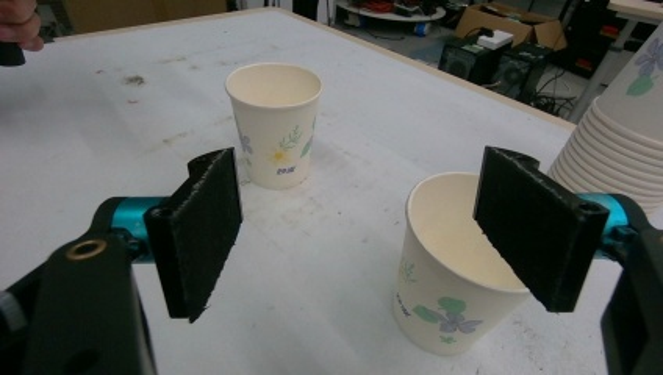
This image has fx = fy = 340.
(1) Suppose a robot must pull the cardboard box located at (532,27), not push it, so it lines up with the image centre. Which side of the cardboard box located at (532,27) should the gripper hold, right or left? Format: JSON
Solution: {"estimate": "left"}
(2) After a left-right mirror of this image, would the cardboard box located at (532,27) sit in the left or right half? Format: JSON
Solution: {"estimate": "left"}
